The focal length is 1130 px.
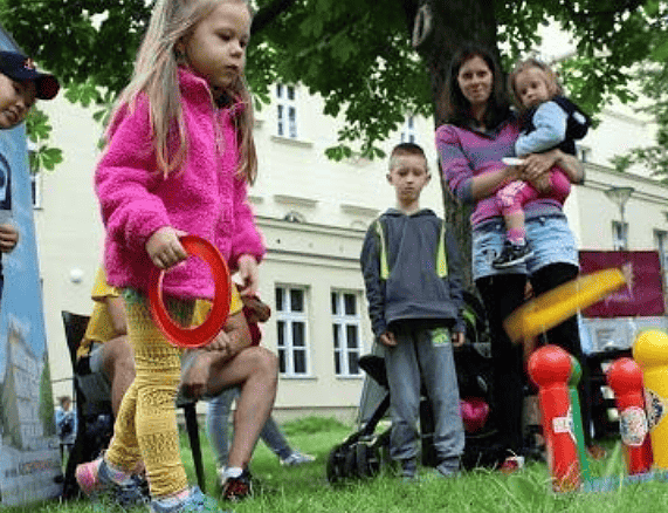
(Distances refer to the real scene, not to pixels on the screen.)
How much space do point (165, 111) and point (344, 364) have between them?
24532 mm

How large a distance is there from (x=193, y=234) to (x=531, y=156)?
2158 mm

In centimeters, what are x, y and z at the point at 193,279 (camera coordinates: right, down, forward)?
(-42, 7, 339)

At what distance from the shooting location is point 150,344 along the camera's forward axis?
3344mm

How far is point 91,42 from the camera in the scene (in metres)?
10.5

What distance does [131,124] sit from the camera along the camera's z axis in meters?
3.35

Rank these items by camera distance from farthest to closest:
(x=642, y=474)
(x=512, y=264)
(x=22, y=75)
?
(x=512, y=264)
(x=22, y=75)
(x=642, y=474)

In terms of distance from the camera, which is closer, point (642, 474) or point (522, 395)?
point (642, 474)

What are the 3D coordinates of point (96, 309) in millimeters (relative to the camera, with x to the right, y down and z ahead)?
(-1064, 238, 5052)

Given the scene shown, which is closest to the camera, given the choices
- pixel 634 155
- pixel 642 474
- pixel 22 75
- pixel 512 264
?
pixel 642 474

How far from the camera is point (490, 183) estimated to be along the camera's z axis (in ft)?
16.2

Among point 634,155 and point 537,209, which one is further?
point 634,155

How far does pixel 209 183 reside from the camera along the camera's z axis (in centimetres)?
347

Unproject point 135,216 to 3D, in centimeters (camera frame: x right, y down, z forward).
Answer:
(-55, -11, 311)

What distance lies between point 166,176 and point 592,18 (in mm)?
8305

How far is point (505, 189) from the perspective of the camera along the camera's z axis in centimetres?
494

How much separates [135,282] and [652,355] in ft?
5.02

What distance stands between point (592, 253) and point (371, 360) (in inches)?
303

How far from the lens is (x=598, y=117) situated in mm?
13029

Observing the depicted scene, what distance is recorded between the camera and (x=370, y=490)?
12.6 feet

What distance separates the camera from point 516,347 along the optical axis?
5.07 m

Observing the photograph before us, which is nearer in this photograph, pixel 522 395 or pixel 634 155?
pixel 522 395

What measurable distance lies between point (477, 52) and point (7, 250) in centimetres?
238
